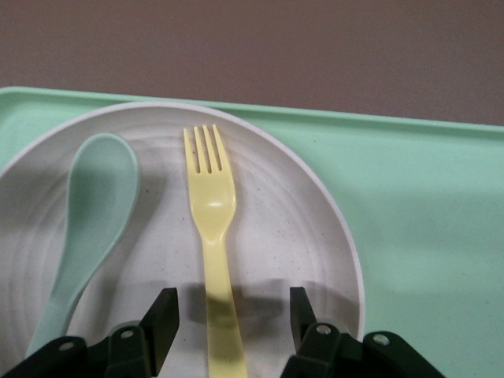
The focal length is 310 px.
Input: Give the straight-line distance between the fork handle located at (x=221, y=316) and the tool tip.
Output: about 0.01 meters
